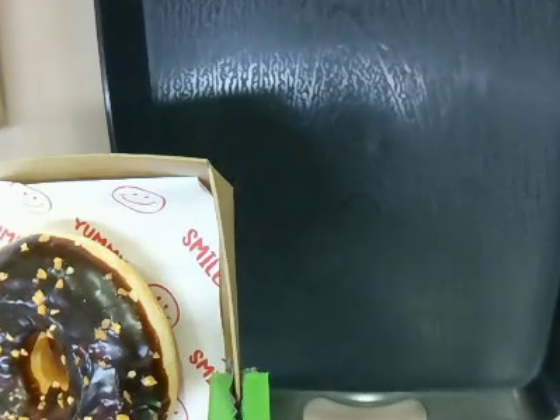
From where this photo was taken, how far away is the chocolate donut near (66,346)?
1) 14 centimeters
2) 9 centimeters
1)
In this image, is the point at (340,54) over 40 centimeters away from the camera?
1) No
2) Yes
1)
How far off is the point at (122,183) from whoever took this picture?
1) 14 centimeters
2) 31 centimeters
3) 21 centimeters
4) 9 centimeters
1)
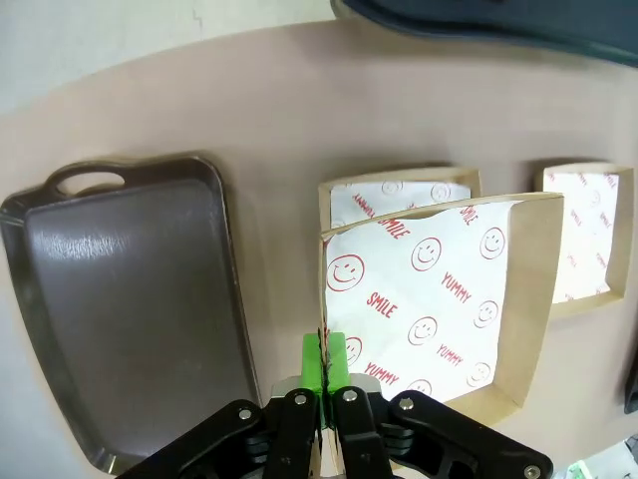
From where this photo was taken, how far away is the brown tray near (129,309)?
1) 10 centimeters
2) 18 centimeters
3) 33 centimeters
3)
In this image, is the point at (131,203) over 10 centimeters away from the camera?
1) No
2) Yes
2)
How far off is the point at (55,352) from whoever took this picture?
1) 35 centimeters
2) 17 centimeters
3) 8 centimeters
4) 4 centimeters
1)
